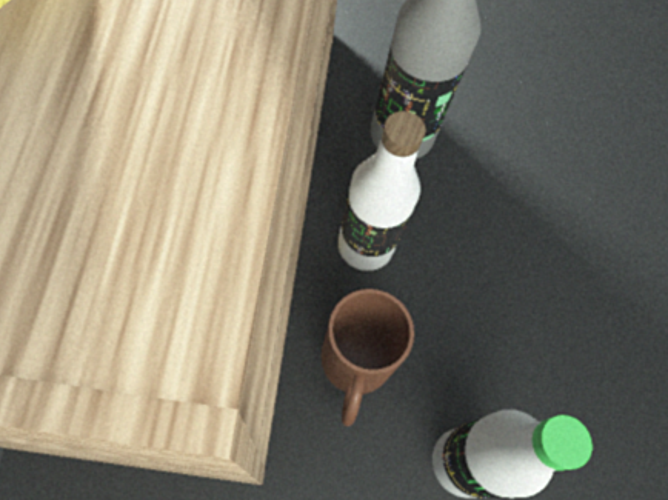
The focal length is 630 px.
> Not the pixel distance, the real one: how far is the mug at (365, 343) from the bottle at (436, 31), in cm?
30.3 centimeters
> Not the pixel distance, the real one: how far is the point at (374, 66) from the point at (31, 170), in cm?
58.8 centimeters
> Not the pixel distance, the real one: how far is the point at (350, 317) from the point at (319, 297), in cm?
5.2 centimeters
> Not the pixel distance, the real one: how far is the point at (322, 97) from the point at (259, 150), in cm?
50.0 centimeters
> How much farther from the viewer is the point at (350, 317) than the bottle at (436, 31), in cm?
8.4 centimeters
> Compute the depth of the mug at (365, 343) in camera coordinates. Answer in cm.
63.1 centimeters
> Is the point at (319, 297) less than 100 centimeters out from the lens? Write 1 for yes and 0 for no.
1
